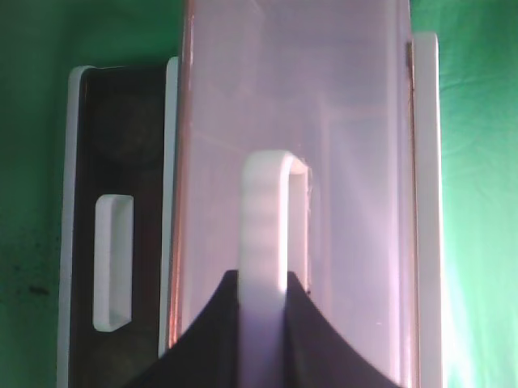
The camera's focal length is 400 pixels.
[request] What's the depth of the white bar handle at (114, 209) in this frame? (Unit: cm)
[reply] about 27.1cm
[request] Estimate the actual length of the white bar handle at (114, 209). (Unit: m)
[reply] about 0.093m
